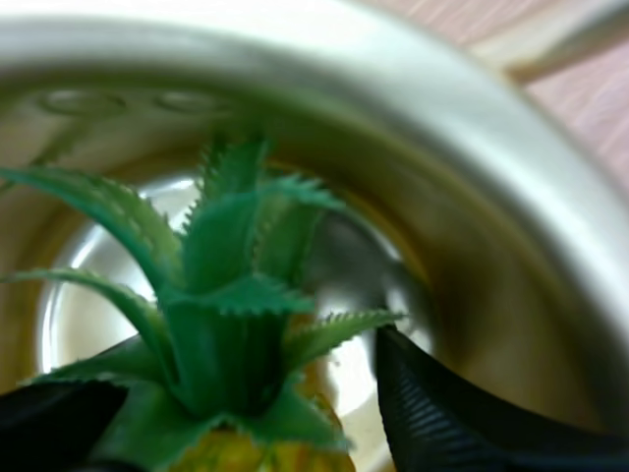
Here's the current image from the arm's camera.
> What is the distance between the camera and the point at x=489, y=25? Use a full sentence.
From the viewpoint of this photo, the point at x=489, y=25 is 101 millimetres away.
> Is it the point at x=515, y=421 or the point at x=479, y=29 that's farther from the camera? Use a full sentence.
Given the point at x=515, y=421 and the point at x=479, y=29, the farther one from the lens is the point at x=479, y=29.
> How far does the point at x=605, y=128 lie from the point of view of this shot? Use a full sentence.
Looking through the camera, the point at x=605, y=128 is about 107 millimetres away.
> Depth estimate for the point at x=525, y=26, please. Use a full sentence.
From the lens, the point at x=525, y=26 is about 101 millimetres away.
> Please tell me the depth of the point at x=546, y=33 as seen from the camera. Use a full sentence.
The point at x=546, y=33 lies at roughly 102 millimetres from the camera.
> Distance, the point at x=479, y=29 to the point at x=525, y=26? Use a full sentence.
The point at x=479, y=29 and the point at x=525, y=26 are 12 millimetres apart.
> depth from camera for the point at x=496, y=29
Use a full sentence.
Along the camera's viewing axis, the point at x=496, y=29 is 101 millimetres out.
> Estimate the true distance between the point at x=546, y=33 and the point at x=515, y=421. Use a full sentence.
The actual distance between the point at x=546, y=33 and the point at x=515, y=421 is close to 99 millimetres.
